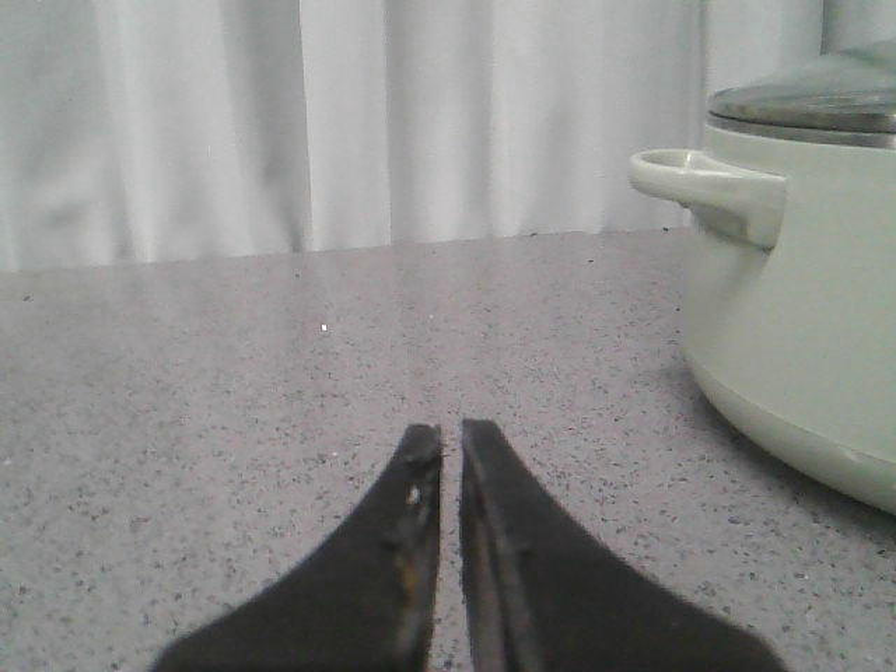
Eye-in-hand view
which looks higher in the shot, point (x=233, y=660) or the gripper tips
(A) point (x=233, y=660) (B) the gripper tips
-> B
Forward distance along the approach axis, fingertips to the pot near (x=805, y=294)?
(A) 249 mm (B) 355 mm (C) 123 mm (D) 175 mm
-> C
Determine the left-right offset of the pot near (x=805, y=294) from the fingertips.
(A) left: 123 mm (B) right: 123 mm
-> B
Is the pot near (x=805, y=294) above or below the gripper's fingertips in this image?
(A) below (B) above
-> B
